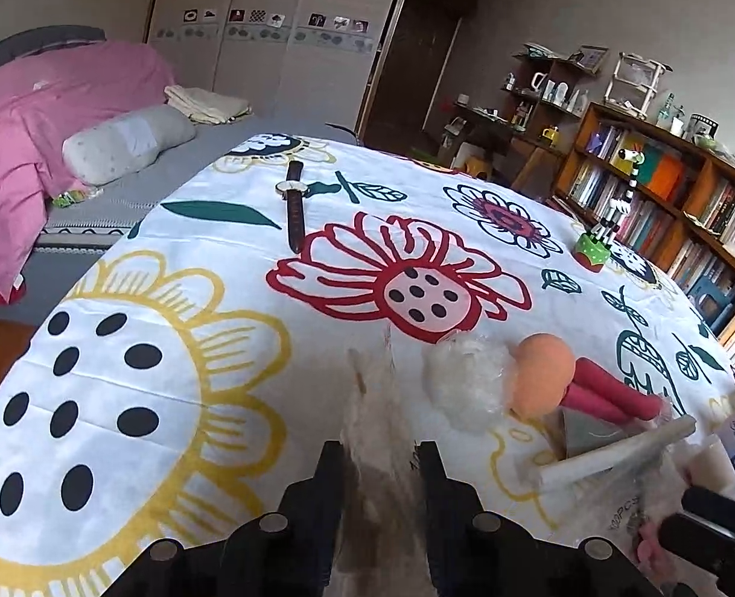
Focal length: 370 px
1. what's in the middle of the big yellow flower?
it has a bunch of black oval dots on a white center.
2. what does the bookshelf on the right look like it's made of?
brown wood
3. Determine whether the floral tablecloth at <140, 269> is positioned at a distance of less than 100 mm from the camera. Reply YES or NO.
NO
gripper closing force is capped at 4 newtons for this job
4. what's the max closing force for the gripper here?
4 newtons
5. I want to know how far the spot at pixel <227, 263> is from the camera. Answer in a sentence.
The spot at pixel <227, 263> appears at a camera distance of 235 mm.
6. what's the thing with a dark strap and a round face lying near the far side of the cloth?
it looks like a wristwatch.
